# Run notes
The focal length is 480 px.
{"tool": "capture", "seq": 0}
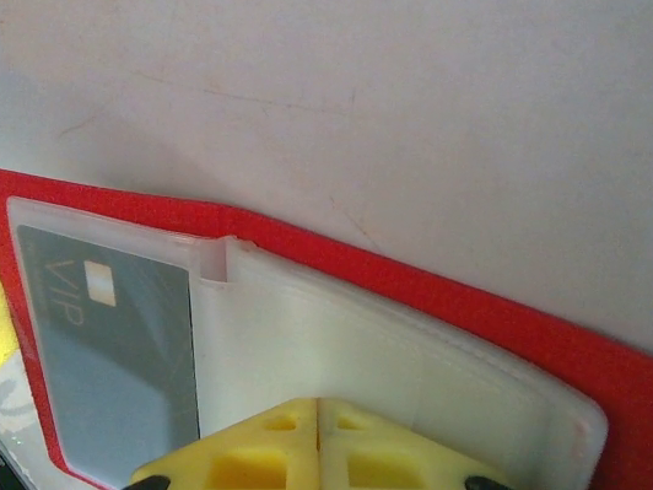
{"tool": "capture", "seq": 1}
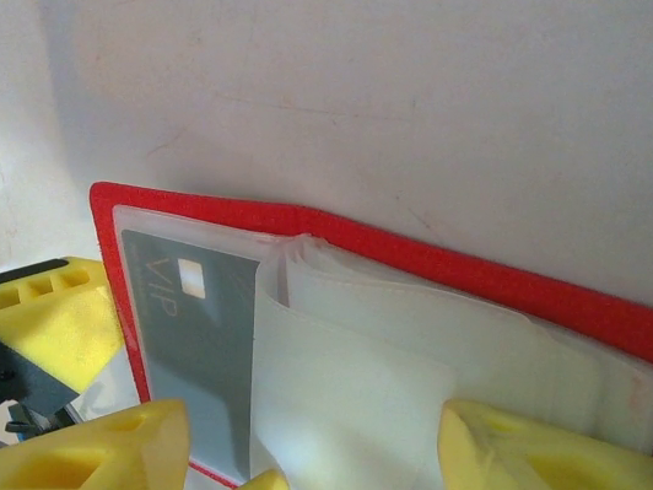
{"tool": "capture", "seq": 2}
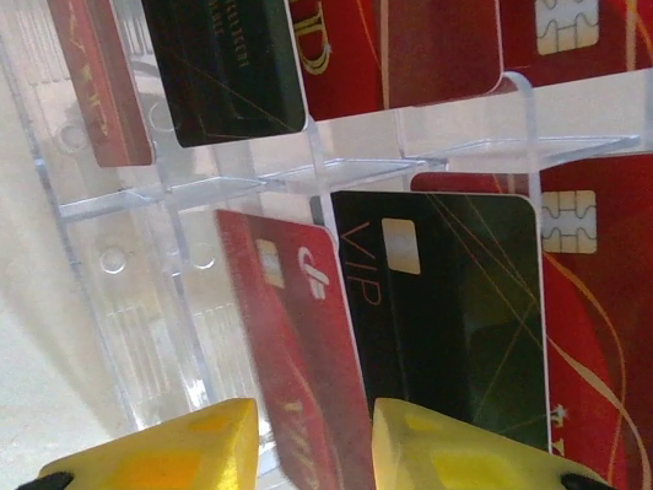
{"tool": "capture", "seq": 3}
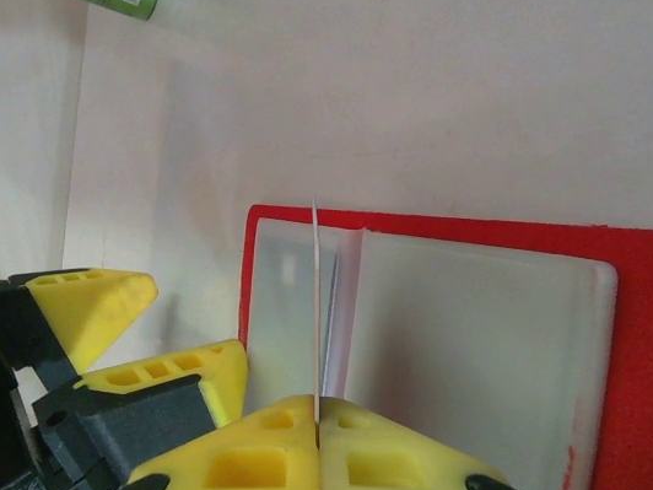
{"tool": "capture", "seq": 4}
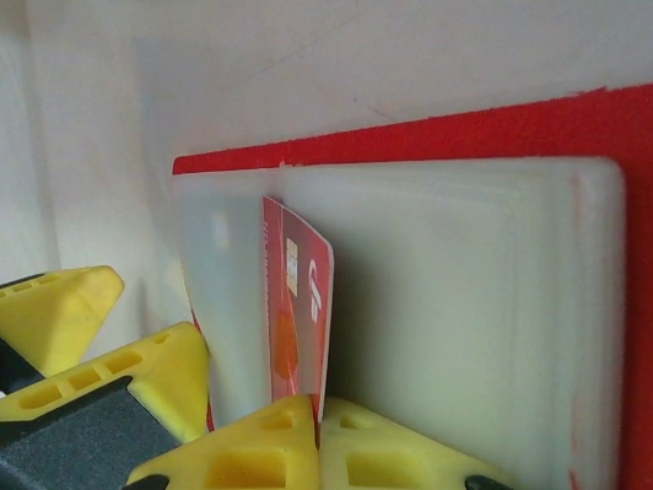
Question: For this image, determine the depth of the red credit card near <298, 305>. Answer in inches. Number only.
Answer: 4.0

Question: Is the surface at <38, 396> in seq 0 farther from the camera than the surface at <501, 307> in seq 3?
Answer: yes

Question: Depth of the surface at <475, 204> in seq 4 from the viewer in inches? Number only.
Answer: 2.7

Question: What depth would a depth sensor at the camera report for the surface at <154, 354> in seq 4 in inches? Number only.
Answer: 5.7

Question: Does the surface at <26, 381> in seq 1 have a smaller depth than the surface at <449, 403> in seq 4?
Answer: no

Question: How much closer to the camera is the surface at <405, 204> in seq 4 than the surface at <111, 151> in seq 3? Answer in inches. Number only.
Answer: 13.9

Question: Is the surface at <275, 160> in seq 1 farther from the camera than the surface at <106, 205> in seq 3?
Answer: no

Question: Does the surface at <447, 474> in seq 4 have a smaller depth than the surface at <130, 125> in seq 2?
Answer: yes

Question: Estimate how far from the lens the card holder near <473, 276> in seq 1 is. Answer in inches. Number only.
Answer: 3.4

